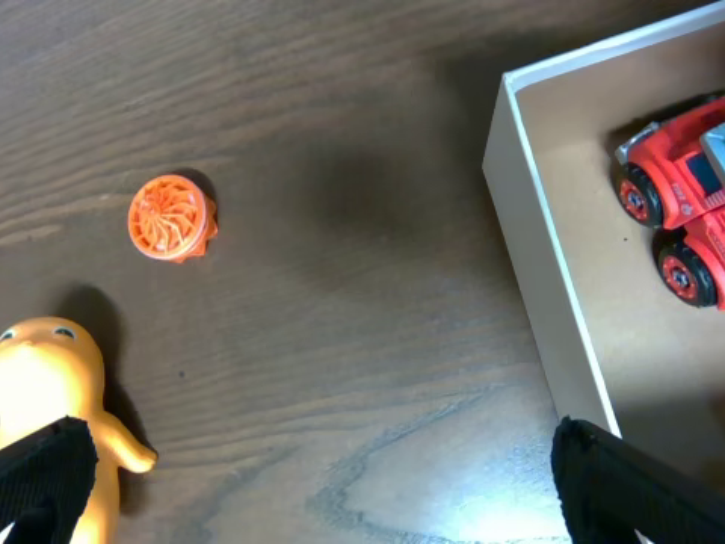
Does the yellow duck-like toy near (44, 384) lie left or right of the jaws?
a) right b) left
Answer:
b) left
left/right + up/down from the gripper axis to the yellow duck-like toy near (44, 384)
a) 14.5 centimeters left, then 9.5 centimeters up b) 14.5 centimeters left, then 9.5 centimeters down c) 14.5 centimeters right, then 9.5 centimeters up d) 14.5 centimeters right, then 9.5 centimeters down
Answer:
b) 14.5 centimeters left, then 9.5 centimeters down
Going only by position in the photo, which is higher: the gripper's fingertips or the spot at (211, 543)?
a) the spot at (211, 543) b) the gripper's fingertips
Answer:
b) the gripper's fingertips
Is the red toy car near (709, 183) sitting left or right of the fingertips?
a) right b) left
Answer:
a) right
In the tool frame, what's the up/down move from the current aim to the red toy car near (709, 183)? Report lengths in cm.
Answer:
1.8 centimeters up
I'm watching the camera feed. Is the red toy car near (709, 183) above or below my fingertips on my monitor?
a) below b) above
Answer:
b) above
